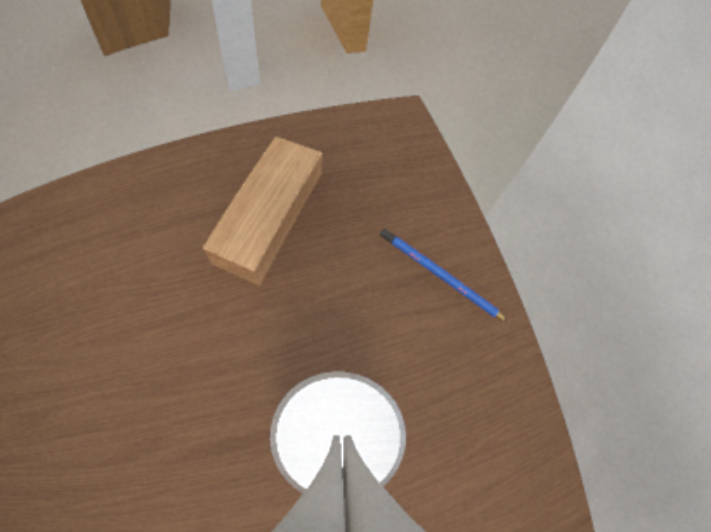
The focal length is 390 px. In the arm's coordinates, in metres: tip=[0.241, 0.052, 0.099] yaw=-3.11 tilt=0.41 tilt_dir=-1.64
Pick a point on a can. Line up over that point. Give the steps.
Can: pixel (337, 415)
Spot straight below the gripper: (330, 440)
Error right in the image ≈ 0.003 m
Error up in the image ≈ 0.015 m
Image right, in the arm's axes = (cos(yaw), sin(yaw)) = (cos(-3.11), sin(-3.11)) = (-1.000, -0.032)
Image up, in the arm's axes = (-sin(yaw), cos(yaw)) = (0.032, -1.000)
Move = error right · image right + error up · image up = 0.003 · (-1.000, -0.032) + 0.015 · (0.032, -1.000) = (-0.003, -0.015) m
New position = tip + move = (0.241, 0.052) + (-0.003, -0.015) = (0.238, 0.037) m
Distance to move = √((-0.003)² + (-0.015)²) = 0.015 m
Lined up before the move (within 0.02 m)? 0.015 < 0.02, so yes
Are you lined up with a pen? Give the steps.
Pen: pixel (441, 274)
Spot straight below the gripper: (330, 440)
Error right in the image ≈ 0.101 m
Error up in the image ≈ 0.138 m
Image right, in the arm's axes = (cos(yaw), sin(yaw)) = (cos(-3.11), sin(-3.11)) = (-1.000, -0.032)
Image up, in the arm's axes = (-sin(yaw), cos(yaw)) = (0.032, -1.000)
Move = error right · image right + error up · image up = 0.101 · (-1.000, -0.032) + 0.138 · (0.032, -1.000) = (-0.097, -0.141) m
New position = tip + move = (0.241, 0.052) + (-0.097, -0.141) = (0.144, -0.089) m
Distance to move = √((-0.097)² + (-0.141)²) = 0.171 m
Lined up (within 0.02 m)? 0.171 ≥ 0.02, so no
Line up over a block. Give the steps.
Block: pixel (264, 210)
Spot straight below the gripper: (330, 440)
Error right in the image ≈ -0.056 m
Error up in the image ≈ 0.181 m
Image right, in the arm's axes = (cos(yaw), sin(yaw)) = (cos(-3.11), sin(-3.11)) = (-1.000, -0.032)
Image up, in the arm's axes = (-sin(yaw), cos(yaw)) = (0.032, -1.000)
Move = error right · image right + error up · image up = -0.056 · (-1.000, -0.032) + 0.181 · (0.032, -1.000) = (0.062, -0.179) m
New position = tip + move = (0.241, 0.052) + (0.062, -0.179) = (0.303, -0.127) m
Distance to move = √(0.062² + (-0.179)²) = 0.189 m
Lined up before the move (within 0.02 m)? 0.189 ≥ 0.02, so no
